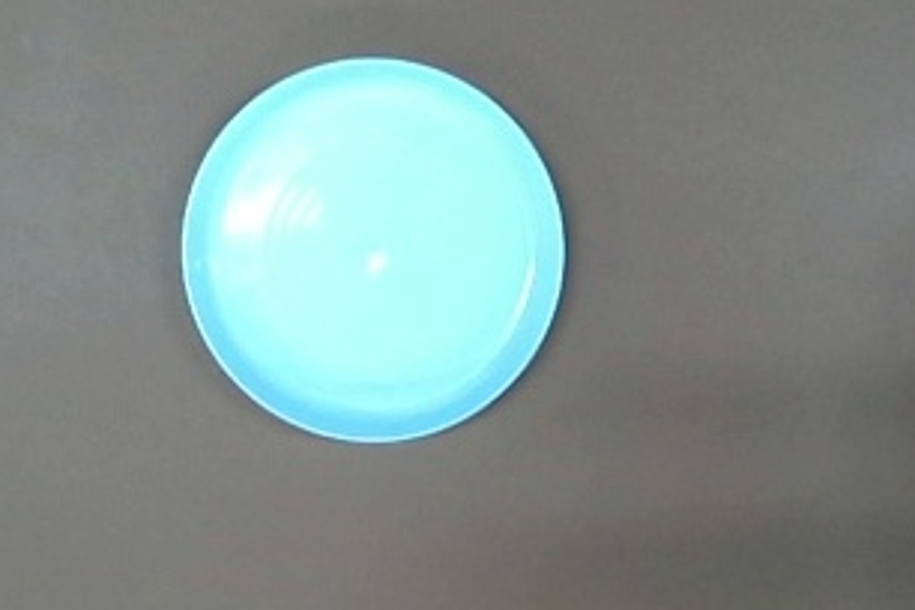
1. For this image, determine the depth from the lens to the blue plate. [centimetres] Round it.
58
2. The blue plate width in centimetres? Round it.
19
